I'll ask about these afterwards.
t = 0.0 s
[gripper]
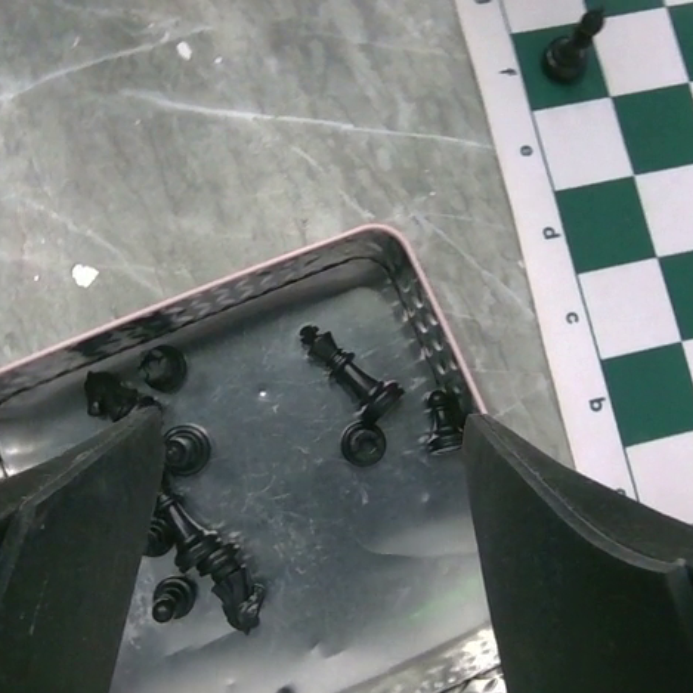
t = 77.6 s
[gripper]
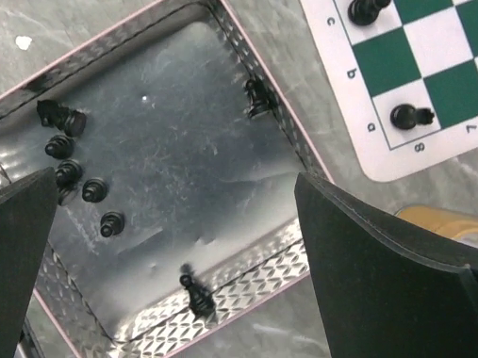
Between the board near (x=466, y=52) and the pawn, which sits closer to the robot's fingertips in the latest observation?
the pawn
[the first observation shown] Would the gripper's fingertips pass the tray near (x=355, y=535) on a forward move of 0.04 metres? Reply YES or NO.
YES
